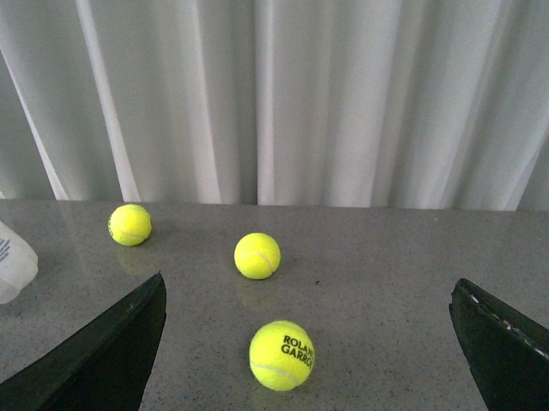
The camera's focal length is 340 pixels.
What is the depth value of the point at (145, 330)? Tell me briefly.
It's about 8.6 centimeters away.
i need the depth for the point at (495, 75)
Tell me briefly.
The point at (495, 75) sits about 58.6 centimeters away.
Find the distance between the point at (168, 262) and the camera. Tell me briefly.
Looks like 54.3 centimeters.
